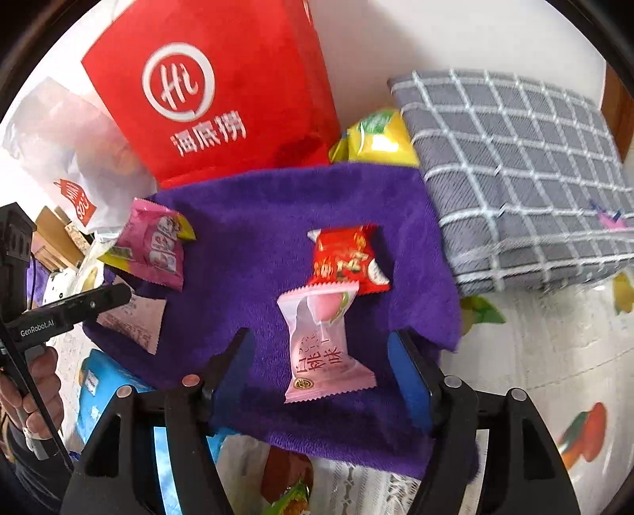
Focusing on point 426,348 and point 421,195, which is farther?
point 421,195

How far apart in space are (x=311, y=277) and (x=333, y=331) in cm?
4.7

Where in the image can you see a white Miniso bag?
[72, 158]

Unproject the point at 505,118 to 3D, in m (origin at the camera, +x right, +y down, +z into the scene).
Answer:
(0.183, -0.151, 0.156)

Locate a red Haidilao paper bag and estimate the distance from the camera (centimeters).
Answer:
(213, 91), 15.3 centimeters

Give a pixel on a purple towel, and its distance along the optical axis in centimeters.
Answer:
(257, 222), 22.7 centimeters

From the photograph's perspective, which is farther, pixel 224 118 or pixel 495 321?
pixel 224 118

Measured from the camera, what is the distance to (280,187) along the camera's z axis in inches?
8.72

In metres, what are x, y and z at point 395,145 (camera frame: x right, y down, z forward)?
(0.066, -0.110, 0.191)

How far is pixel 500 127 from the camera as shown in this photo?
0.158 meters

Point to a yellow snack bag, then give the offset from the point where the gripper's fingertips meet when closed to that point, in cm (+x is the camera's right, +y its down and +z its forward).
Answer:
(376, 138), offset (5.0, -15.8, 7.0)

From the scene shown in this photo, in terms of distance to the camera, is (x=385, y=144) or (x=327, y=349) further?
(x=385, y=144)

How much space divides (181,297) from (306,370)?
14.4 cm

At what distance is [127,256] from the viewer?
0.182m

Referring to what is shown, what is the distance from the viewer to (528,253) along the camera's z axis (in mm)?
122

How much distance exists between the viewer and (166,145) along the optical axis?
20.5 cm

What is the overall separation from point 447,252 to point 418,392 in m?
0.100

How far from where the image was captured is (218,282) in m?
0.201

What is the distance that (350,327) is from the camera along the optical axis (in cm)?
15.2

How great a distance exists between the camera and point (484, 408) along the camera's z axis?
61 millimetres

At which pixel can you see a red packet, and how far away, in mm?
(348, 257), 161 mm

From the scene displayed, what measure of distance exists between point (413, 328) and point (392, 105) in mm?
258

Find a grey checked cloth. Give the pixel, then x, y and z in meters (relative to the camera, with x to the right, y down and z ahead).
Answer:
[515, 178], at (0.162, -0.076, 0.146)
